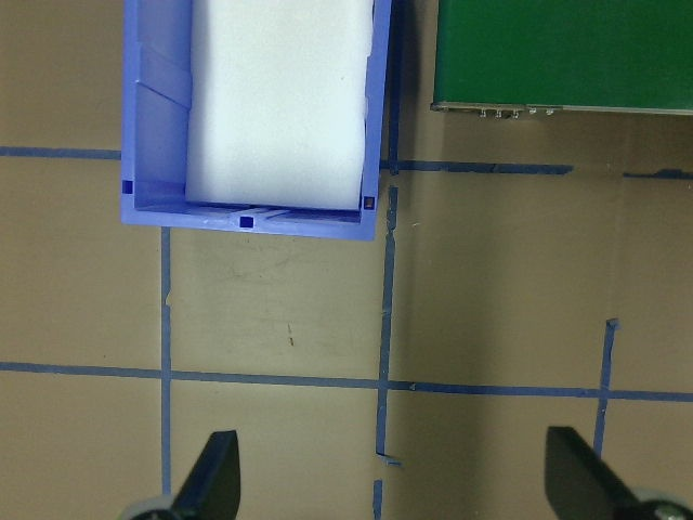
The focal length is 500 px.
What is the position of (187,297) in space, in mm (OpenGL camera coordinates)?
(-179, -41, -552)

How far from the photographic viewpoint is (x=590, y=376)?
0.55m

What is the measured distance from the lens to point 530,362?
54.6cm

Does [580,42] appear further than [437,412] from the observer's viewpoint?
No

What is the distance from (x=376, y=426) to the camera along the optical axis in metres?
0.56

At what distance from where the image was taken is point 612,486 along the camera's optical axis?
0.364ft

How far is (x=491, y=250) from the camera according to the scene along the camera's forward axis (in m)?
0.53

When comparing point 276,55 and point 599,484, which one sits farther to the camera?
point 276,55

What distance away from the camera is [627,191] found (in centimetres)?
51.9

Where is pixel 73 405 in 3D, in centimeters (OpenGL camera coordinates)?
(-31.9, -16.7, -57.4)

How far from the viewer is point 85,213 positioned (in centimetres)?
54.4

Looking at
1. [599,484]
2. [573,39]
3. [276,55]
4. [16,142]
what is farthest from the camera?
[16,142]

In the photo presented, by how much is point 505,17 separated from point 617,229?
0.807 feet

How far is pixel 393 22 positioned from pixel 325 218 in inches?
8.56

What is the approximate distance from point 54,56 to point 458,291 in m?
0.49

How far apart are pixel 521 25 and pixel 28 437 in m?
0.68

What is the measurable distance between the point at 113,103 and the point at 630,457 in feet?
2.24

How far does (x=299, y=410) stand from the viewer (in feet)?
1.85

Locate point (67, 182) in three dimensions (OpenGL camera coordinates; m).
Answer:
(-0.306, 0.084, -0.540)

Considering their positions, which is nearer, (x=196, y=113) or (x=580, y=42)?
(x=580, y=42)

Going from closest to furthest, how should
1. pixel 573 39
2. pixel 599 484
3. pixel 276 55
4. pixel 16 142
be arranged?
pixel 599 484, pixel 573 39, pixel 276 55, pixel 16 142

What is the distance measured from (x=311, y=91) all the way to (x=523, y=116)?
217 millimetres

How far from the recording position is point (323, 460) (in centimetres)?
57.0
